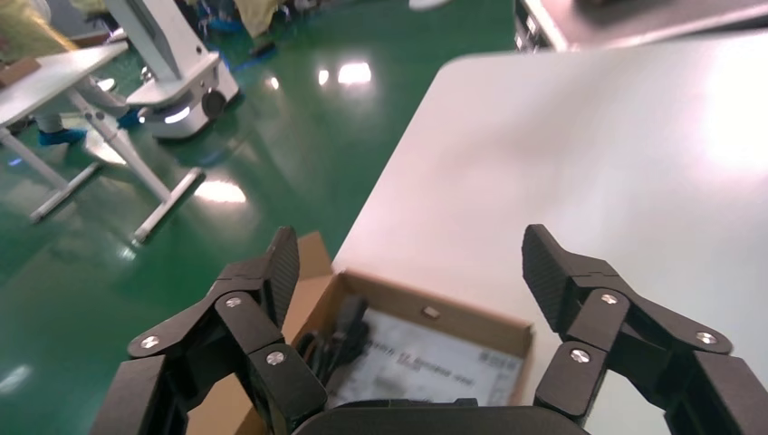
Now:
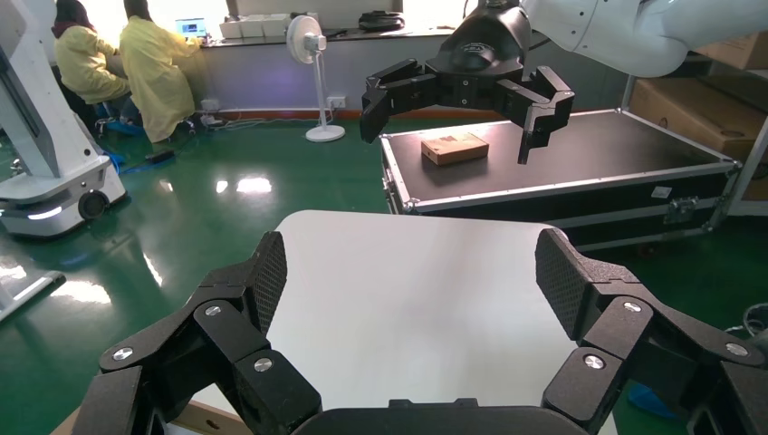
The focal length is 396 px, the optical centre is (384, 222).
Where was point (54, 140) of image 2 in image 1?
[169, 39]
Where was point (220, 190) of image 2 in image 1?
[322, 81]
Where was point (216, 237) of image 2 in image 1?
[330, 127]
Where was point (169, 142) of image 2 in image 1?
[268, 34]
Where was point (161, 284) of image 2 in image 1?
[287, 175]
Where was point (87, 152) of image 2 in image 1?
[199, 50]
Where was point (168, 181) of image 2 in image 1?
[273, 76]
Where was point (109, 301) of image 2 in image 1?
[243, 195]
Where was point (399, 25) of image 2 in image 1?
out of view
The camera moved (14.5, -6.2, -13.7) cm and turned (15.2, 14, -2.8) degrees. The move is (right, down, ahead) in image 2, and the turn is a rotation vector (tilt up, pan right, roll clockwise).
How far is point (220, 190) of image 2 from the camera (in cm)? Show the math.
Same point in image 1: (322, 81)
Lens distortion: small
With the camera's turn undone = (322, 81) rotated by (-15.2, -14, 2.8) degrees = (228, 181)
Shift in y = 181 - 190 = -9 px, too small to triangulate
Estimated depth ≈ 258.1 cm
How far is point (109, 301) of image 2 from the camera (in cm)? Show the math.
Same point in image 1: (243, 195)
Lens distortion: small
With the camera's turn undone = (243, 195) rotated by (-15.2, -14, 2.8) degrees = (116, 294)
Shift in x = 116 - 109 = 7 px, too small to triangulate
Estimated depth ≈ 173.1 cm
